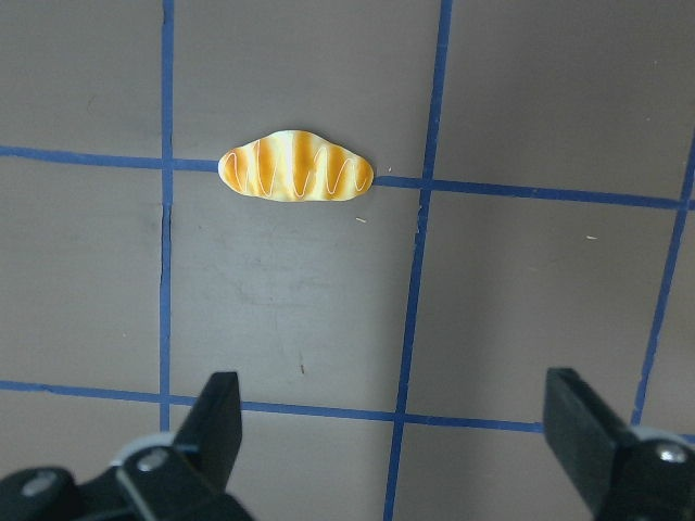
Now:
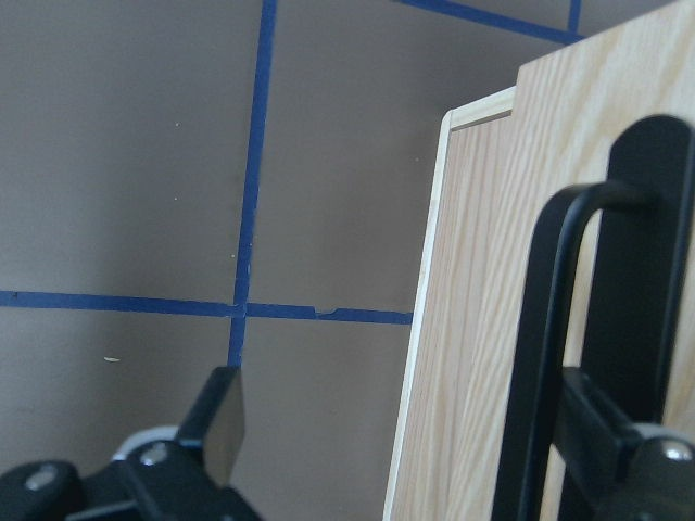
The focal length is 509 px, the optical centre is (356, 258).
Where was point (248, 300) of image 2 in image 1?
[690, 197]
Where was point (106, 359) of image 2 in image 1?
[587, 238]
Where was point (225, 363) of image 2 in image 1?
[668, 244]
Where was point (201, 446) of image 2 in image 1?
on the gripper
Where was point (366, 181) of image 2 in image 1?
out of view
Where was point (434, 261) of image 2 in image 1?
out of view
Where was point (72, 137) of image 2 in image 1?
[582, 77]
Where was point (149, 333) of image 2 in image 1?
[618, 220]
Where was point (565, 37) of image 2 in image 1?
out of view
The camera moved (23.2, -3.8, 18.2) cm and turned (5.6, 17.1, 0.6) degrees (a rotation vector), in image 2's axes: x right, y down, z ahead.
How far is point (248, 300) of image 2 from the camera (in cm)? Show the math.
In image 1: (690, 197)
Lens distortion: small
With the camera's turn undone = (690, 197) rotated by (-5.6, -17.1, -0.6) degrees = (502, 250)
Parallax in x = 502 - 248 = 254 px
Pixels from centre = 502 - 356 = 146 px
Depth = (focal length * move right - pixels from centre * move ahead) / parallax = (509 * 23.2 - 146 * 18.2) / 254 = (11808.8 - 2657.2) / 254 = 9151.6 / 254 = 36.0 cm
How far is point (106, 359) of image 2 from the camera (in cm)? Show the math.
In image 1: (587, 238)
Lens distortion: small
With the camera's turn undone = (587, 238) rotated by (-5.6, -17.1, -0.6) degrees = (421, 286)
Parallax in x = 421 - 106 = 315 px
Pixels from centre = 421 - 356 = 65 px
Depth = (focal length * move right - pixels from centre * move ahead) / parallax = (509 * 23.2 - 65 * 18.2) / 315 = (11808.8 - 1183) / 315 = 10625.8 / 315 = 33.7 cm
